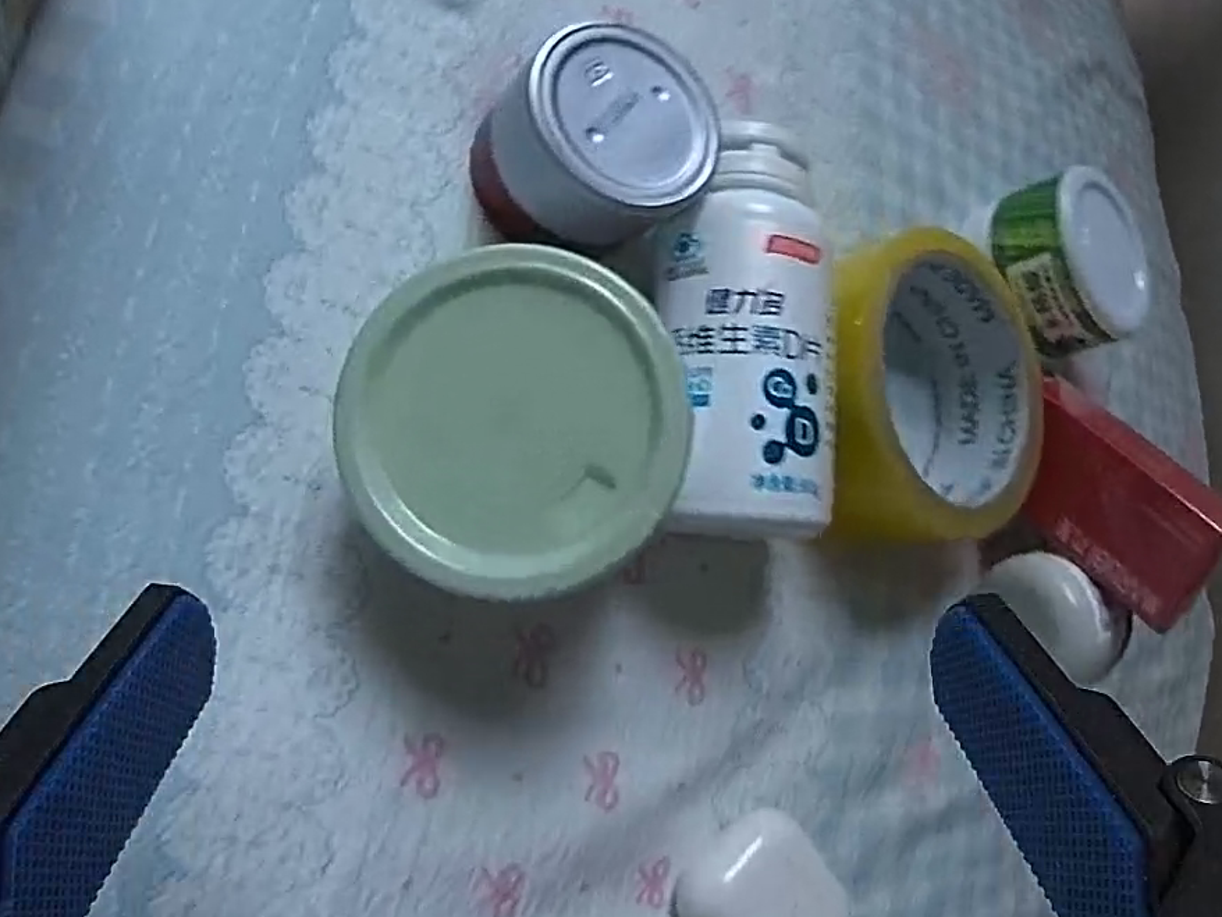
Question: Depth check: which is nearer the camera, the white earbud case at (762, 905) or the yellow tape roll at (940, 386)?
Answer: white earbud case

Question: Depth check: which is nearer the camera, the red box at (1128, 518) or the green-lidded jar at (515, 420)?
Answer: green-lidded jar

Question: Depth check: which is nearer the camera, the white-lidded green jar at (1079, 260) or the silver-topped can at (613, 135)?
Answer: silver-topped can

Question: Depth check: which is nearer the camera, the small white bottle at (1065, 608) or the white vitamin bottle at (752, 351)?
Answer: white vitamin bottle

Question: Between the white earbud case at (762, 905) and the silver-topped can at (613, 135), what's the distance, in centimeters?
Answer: 18.3

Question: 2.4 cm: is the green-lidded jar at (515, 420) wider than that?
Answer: Yes

